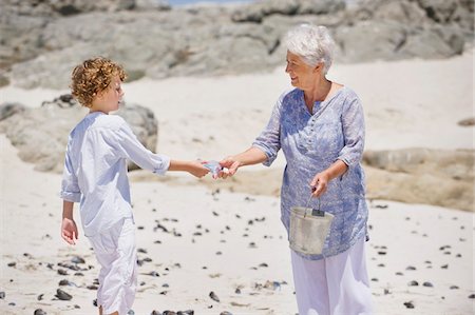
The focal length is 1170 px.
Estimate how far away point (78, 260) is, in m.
11.430
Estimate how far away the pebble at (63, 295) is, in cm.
936.8
